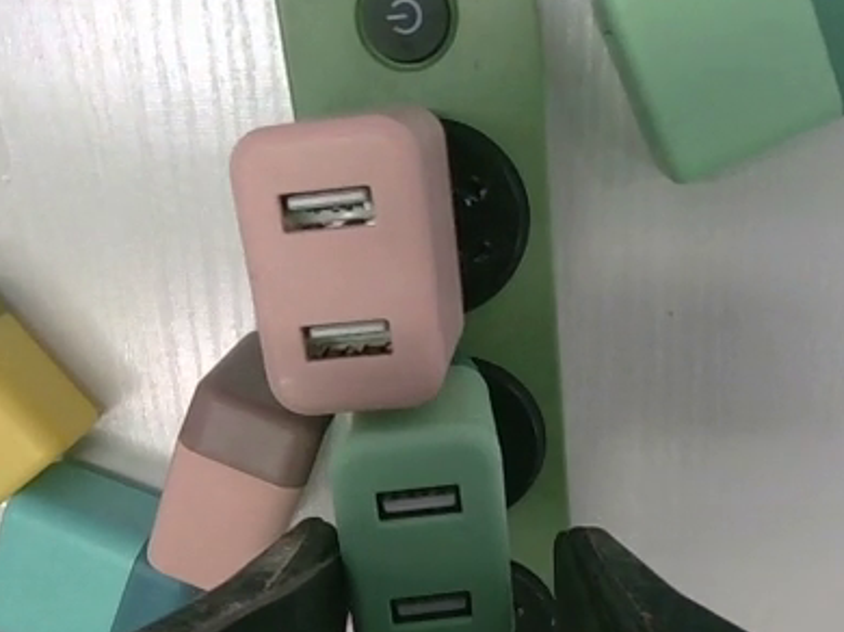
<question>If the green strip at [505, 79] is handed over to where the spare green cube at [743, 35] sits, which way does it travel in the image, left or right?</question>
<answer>right</answer>
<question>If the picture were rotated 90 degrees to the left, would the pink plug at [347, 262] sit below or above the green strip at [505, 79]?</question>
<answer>below</answer>
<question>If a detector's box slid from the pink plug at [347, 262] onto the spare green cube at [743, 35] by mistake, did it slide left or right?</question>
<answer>right</answer>
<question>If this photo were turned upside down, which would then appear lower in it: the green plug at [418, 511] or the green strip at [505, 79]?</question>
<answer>the green strip</answer>
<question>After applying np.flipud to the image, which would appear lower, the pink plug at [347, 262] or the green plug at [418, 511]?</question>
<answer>the pink plug</answer>
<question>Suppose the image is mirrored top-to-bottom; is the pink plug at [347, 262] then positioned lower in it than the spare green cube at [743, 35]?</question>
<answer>no</answer>
